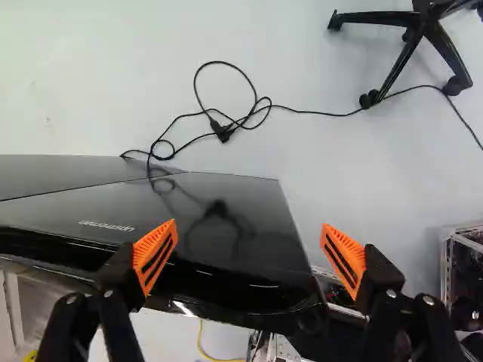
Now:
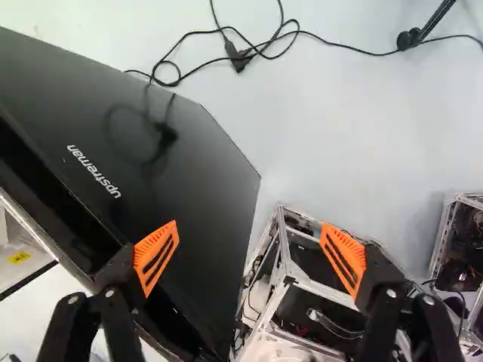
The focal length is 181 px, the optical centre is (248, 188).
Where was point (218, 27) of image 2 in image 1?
[203, 109]
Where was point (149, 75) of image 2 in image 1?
[148, 152]
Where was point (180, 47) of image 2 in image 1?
[172, 128]
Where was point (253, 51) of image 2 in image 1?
[234, 125]
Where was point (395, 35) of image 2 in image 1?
[356, 97]
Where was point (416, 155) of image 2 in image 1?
[400, 196]
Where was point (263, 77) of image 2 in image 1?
[246, 144]
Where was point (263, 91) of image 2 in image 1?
[247, 156]
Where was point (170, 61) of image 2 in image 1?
[165, 139]
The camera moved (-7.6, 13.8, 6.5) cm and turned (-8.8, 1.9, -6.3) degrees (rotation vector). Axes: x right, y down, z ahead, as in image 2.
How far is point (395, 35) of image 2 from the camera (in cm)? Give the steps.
In image 1: (356, 97)
Lens distortion: too large to triangulate
Estimated depth ≈ 71.6 cm
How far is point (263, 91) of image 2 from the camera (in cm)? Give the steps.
In image 1: (247, 156)
Lens distortion: small
Without the rotation = (247, 156) rotated by (8.8, -1.9, 6.3) degrees = (246, 126)
Parallax in y = 126 - 91 = 35 px
Pixels from centre = 126 - 188 = -62 px
Depth = (focal length · move down - pixels from centre · move ahead) / parallax = (181 · 13.8 - (-62) · 6.5) / 35 = (2497.8 - (-403)) / 35 = 2900.8 / 35 = 82.9 cm
